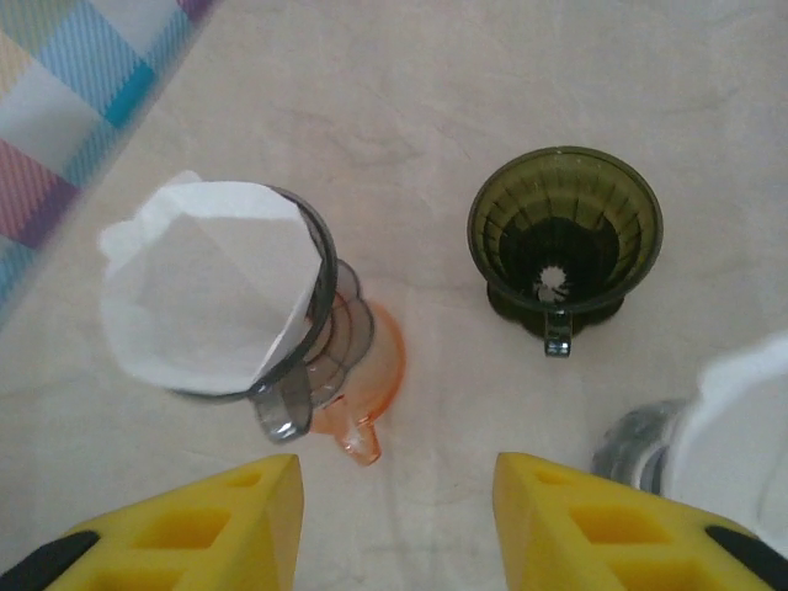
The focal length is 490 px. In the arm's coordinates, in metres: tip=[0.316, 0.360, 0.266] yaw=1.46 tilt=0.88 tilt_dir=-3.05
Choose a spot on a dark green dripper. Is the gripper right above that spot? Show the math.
Dark green dripper: at (566, 240)
Where the gripper would land: (486, 495)
Error right in the picture ≈ 0.071 m
Error up in the picture ≈ 0.160 m
Picture right, in the arm's axes = (cos(yaw), sin(yaw)) = (cos(1.46), sin(1.46)) = (0.111, 0.994)
Picture up, in the arm's axes = (-sin(yaw), cos(yaw)) = (-0.994, 0.111)
Move = error right × picture right + error up × picture up = 0.071 × (0.111, 0.994) + 0.160 × (-0.994, 0.111) = (-0.151, 0.088) m
Goal = tip + move = (0.316, 0.360) + (-0.151, 0.088) = (0.165, 0.448) m
Distance to move = √((-0.151)² + 0.088²) = 0.175 m
Lined up (within 0.02 m)? 0.175 ≥ 0.02, so no
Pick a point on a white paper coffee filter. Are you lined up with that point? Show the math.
White paper coffee filter: at (203, 289)
Where the gripper would land: (486, 495)
Error right in the picture ≈ -0.113 m
Error up in the picture ≈ 0.089 m
Picture right, in the arm's axes = (cos(yaw), sin(yaw)) = (cos(1.46), sin(1.46)) = (0.111, 0.994)
Picture up, in the arm's axes = (-sin(yaw), cos(yaw)) = (-0.994, 0.111)
Move = error right × picture right + error up × picture up = -0.113 × (0.111, 0.994) + 0.089 × (-0.994, 0.111) = (-0.101, -0.102) m
Goal = tip + move = (0.316, 0.360) + (-0.101, -0.102) = (0.215, 0.258) m
Distance to move = √((-0.101)² + (-0.102)²) = 0.144 m
Lined up (within 0.02 m)? 0.144 ≥ 0.02, so no
